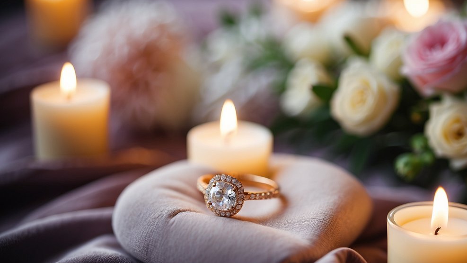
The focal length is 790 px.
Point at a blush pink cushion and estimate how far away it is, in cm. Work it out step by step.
Location: (243, 236)
Edge pixels: (117, 236), (369, 215)
Apparent size = sqrt((369 - 117)^2 + (236 - 215)^2) = 253 px
Physical size ≈ 8.1 cm
Depth = focal length * physical size / apparent size = 790 * 8.1 / 253 = 25.3 cm
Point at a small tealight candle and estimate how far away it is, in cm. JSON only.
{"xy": [438, 260], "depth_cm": 23.6}
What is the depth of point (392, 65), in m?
0.329
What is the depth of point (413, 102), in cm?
34.0
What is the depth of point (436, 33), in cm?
30.4
